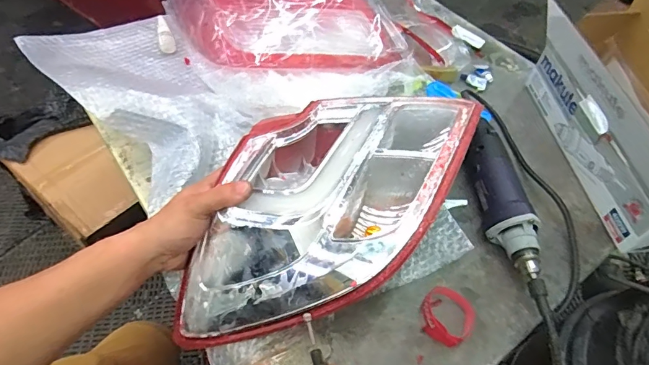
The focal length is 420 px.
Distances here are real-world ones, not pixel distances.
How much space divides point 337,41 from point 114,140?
0.373m

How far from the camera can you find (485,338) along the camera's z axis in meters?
0.464

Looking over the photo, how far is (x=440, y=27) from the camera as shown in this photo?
32.15 inches

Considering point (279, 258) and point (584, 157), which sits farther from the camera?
point (584, 157)

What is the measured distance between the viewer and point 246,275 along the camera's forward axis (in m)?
0.416

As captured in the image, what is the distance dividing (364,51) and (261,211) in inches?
15.10

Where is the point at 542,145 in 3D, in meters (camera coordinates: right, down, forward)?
(0.328, -0.056, 0.637)

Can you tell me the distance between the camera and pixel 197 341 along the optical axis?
1.501 feet

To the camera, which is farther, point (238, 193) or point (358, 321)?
point (358, 321)

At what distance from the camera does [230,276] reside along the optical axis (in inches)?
16.68

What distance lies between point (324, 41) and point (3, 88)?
144.0 cm

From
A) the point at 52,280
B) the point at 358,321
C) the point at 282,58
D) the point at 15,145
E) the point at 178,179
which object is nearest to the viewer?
the point at 52,280

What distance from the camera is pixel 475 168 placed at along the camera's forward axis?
0.542 metres

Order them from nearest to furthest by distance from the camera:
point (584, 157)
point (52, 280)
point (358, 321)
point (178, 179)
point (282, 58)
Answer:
point (52, 280)
point (358, 321)
point (178, 179)
point (584, 157)
point (282, 58)

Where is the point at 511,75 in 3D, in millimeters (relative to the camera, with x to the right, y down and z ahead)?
(329, -189, 742)

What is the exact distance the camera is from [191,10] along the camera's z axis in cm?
72.0

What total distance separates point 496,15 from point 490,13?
0.088 feet

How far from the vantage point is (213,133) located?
58.5 cm

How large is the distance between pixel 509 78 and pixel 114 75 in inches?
24.93

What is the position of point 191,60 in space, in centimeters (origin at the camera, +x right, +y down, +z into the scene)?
(-22.3, -20.3, 70.6)

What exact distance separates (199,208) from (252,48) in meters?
0.343

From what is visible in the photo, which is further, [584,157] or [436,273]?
[584,157]

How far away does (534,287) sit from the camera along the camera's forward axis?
46.7 cm
